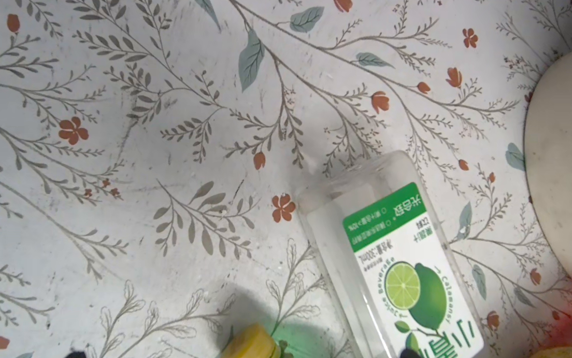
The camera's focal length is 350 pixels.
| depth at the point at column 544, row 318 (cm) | 29 |
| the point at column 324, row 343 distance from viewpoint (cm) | 22 |
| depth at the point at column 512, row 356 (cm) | 28 |
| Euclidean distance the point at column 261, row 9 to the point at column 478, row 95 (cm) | 19 |
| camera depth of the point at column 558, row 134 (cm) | 29 |
